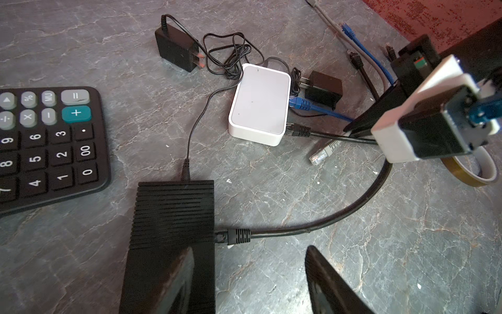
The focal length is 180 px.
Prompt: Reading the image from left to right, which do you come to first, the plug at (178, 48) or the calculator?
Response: The calculator.

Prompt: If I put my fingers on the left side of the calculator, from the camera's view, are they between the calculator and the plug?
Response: No.

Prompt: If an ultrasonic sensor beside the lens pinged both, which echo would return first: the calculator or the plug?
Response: The calculator.

